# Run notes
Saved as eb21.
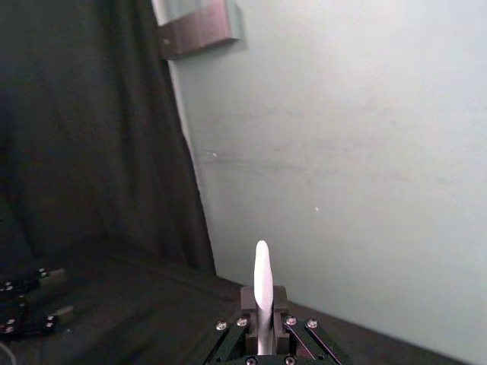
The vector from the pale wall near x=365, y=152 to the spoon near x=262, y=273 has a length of 554 mm.
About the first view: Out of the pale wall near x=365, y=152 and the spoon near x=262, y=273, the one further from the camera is the pale wall.
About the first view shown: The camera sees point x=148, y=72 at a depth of 826 mm.
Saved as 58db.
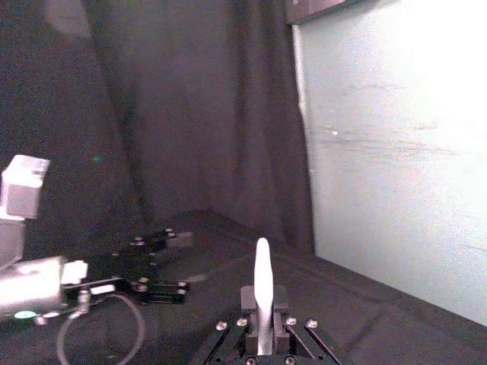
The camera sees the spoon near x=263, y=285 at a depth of 144 mm.
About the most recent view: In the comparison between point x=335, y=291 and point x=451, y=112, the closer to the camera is point x=335, y=291.
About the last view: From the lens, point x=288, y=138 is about 842 mm away.
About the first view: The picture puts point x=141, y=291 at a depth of 583 mm.
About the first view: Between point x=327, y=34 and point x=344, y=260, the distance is 537 mm.
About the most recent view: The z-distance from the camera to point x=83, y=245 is 690 mm.
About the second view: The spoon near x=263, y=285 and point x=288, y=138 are 728 mm apart.
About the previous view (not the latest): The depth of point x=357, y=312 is 815 mm.
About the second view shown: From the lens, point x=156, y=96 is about 697 mm away.
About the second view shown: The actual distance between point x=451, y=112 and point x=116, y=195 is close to 726 mm.
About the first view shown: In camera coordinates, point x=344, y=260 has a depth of 774 mm.
